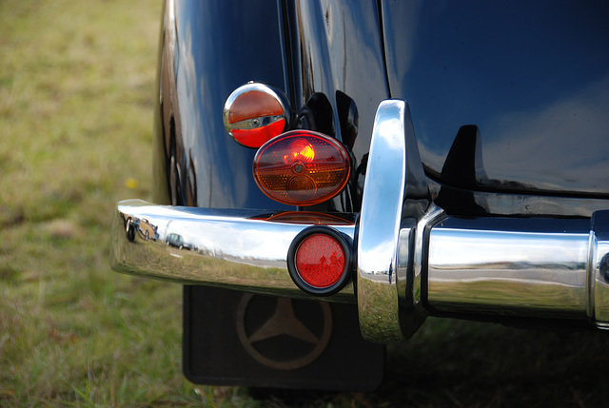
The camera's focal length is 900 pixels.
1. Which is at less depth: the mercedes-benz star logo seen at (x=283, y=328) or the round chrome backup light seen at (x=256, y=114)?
the round chrome backup light
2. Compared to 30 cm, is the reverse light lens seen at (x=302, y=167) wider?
no
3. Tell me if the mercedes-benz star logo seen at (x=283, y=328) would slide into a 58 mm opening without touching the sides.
no
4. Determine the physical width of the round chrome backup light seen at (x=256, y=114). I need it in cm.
8.0 cm
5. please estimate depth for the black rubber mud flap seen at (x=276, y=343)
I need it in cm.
127.0 cm
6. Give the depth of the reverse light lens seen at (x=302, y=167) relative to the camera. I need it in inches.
39.7 in
